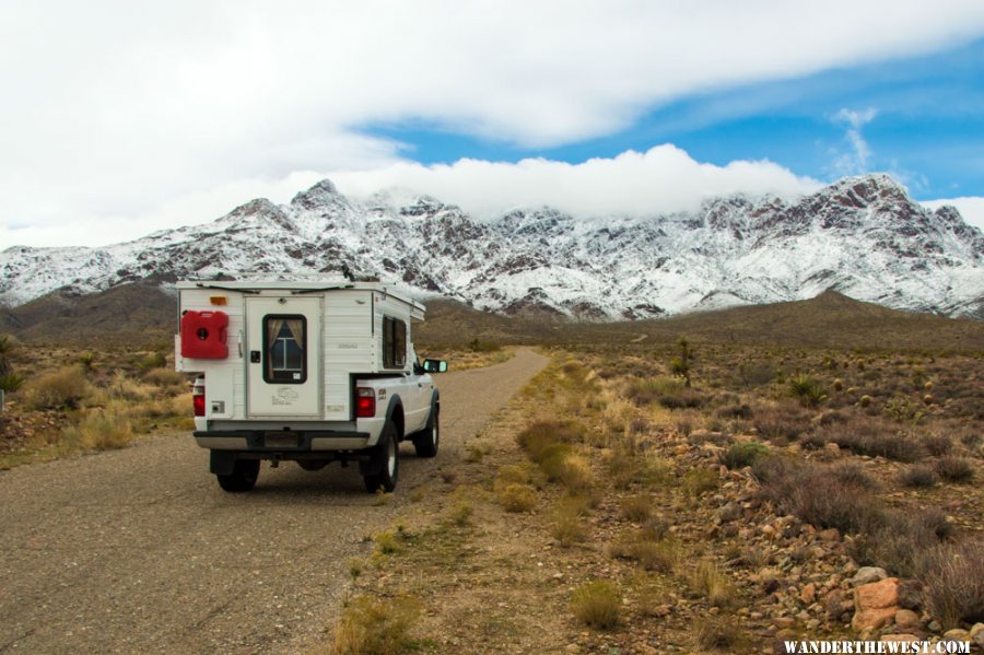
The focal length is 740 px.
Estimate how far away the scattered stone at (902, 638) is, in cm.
451.2
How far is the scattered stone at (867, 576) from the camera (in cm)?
548.4
